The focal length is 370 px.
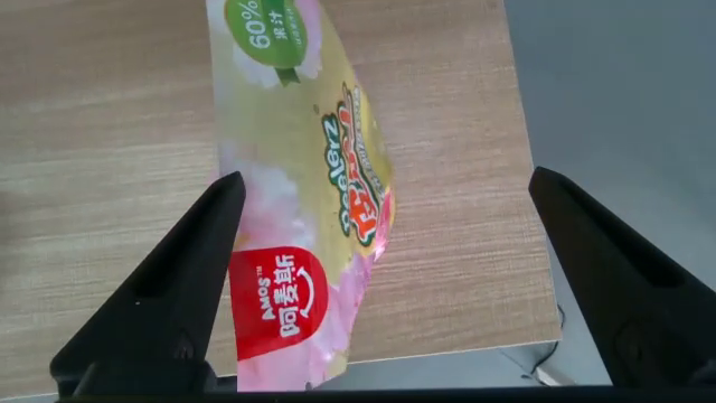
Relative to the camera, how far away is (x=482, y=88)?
320mm

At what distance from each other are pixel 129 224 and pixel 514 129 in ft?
1.156

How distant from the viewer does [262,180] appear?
12.9 centimetres

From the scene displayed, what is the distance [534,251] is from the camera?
305 mm

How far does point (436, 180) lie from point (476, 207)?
0.134 ft

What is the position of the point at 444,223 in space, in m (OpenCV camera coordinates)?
(0.078, 0.020, 0.313)

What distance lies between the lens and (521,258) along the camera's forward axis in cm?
30.5

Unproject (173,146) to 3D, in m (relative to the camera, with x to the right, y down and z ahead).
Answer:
(-0.162, -0.048, 0.325)

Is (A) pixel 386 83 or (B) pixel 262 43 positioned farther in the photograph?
(A) pixel 386 83

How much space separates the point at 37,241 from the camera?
318 mm

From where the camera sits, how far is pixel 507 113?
0.320 metres

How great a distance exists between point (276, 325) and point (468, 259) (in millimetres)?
219

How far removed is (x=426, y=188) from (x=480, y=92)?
0.098 meters

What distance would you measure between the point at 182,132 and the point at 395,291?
9.21 inches

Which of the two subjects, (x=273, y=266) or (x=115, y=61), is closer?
(x=273, y=266)

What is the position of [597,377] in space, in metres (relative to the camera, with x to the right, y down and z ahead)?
(0.684, 0.500, 1.002)

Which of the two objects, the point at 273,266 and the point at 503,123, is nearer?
the point at 273,266

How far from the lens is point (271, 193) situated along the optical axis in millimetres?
130

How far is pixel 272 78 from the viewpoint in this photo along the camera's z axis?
135 mm

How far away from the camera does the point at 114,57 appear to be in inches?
12.67

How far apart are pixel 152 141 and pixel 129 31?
99mm
